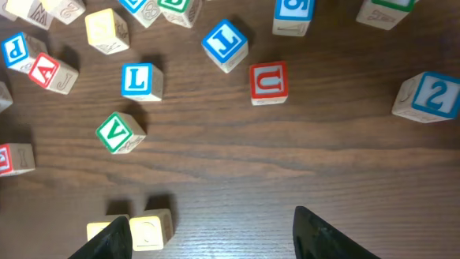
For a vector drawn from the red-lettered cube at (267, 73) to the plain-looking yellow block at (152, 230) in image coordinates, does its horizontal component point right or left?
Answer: left
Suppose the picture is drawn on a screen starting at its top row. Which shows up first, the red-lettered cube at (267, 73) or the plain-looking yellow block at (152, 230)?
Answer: the red-lettered cube
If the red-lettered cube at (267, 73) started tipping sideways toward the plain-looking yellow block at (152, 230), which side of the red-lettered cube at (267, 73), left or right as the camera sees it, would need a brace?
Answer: left
